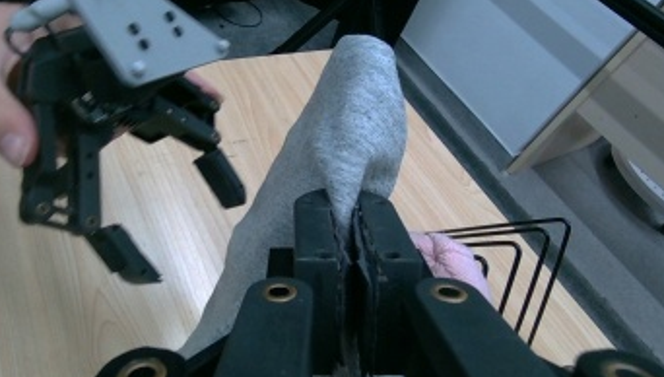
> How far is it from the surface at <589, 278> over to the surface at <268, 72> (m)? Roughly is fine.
~1.28 m
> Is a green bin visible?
no
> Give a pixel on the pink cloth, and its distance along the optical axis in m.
<447, 257>, 0.23 m
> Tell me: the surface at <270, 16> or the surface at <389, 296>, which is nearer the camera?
the surface at <389, 296>
